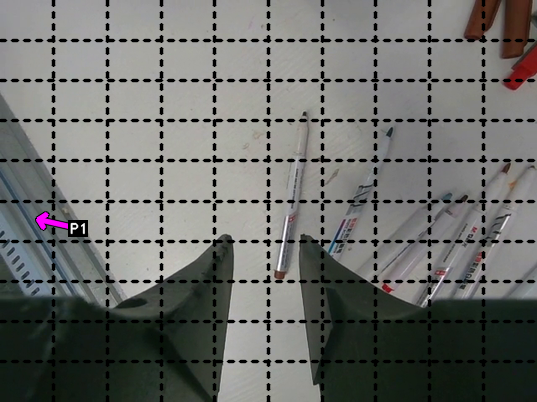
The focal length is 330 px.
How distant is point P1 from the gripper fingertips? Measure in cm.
Point P1 is 31.6 cm away.
